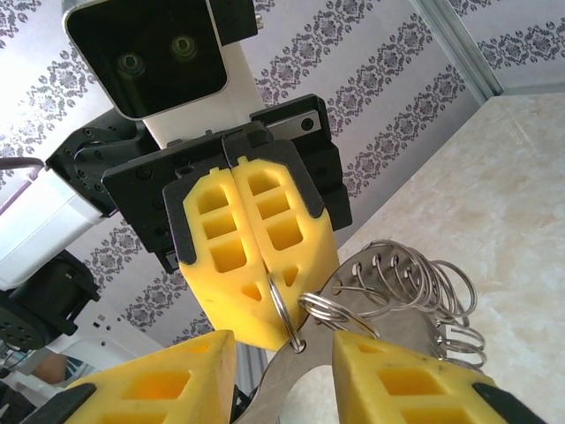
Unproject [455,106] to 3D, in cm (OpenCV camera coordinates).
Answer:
(39.0, -24.6, 77.6)

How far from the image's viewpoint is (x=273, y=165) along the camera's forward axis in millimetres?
127

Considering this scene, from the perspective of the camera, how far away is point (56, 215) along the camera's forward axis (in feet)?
0.885

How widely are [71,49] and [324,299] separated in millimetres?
720

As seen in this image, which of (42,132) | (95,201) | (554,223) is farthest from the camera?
(42,132)

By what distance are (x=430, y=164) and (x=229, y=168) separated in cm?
68.3

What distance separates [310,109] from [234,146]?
1.80 inches

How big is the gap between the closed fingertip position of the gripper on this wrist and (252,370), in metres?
0.654

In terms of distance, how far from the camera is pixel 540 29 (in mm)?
571

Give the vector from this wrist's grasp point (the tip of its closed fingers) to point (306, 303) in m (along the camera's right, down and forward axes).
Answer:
(0.006, -0.010, 0.005)

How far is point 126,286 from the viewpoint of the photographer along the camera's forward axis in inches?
29.80

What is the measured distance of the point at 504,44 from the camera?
65.0 centimetres

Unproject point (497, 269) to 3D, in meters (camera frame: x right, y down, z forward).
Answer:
(0.275, 0.069, 0.441)

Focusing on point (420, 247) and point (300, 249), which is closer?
point (300, 249)

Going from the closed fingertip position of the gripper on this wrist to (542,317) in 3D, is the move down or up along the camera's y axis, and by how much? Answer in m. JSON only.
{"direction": "down", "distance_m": 0.072}

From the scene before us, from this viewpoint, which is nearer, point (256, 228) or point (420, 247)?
point (256, 228)

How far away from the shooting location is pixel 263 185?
0.129m

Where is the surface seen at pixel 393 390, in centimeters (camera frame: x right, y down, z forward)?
(2.3, 3.7, 7.2)

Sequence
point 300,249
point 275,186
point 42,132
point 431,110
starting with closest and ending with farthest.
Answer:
point 300,249
point 275,186
point 42,132
point 431,110

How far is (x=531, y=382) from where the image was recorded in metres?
0.331

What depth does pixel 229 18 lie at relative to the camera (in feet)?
0.392

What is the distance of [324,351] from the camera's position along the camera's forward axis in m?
0.105

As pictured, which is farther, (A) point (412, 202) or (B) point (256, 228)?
(A) point (412, 202)

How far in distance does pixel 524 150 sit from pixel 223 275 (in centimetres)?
61.3

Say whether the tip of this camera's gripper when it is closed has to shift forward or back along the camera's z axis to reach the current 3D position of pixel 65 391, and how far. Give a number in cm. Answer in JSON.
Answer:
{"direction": "back", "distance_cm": 3.1}

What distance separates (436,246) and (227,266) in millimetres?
509

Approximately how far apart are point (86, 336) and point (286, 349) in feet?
1.241
